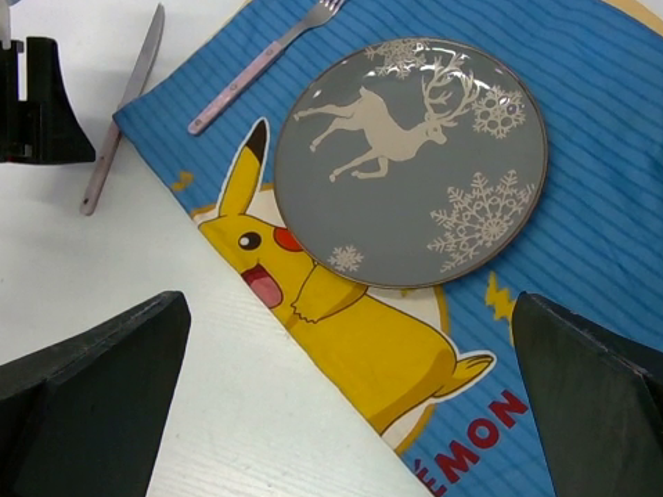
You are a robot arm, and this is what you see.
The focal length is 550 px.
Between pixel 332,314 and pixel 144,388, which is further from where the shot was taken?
pixel 332,314
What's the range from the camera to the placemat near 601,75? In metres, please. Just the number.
0.409
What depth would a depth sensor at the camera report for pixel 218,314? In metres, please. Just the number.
0.445
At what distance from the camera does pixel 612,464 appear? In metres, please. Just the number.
0.090
